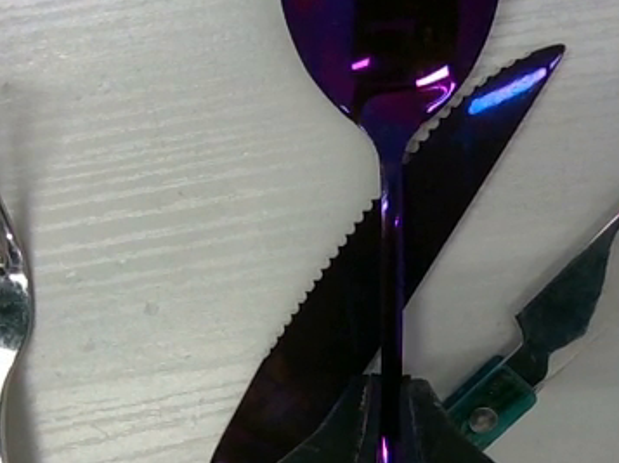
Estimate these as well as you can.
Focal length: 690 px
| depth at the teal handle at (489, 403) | 5.6 inches |
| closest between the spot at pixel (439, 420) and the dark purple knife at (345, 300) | The spot at pixel (439, 420) |
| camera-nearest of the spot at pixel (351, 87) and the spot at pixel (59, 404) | The spot at pixel (351, 87) |
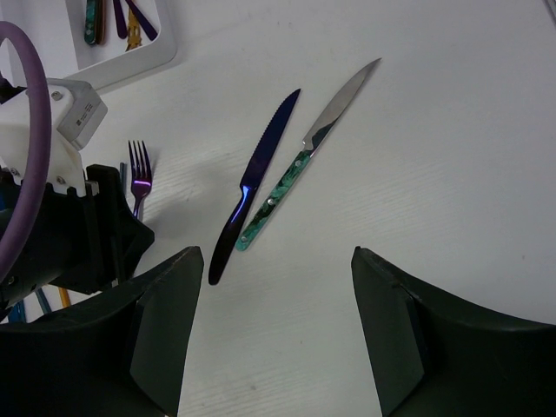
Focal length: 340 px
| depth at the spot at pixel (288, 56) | 14.0 inches |
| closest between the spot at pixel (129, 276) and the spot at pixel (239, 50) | The spot at pixel (129, 276) |
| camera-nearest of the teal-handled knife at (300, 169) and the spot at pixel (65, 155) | The spot at pixel (65, 155) |
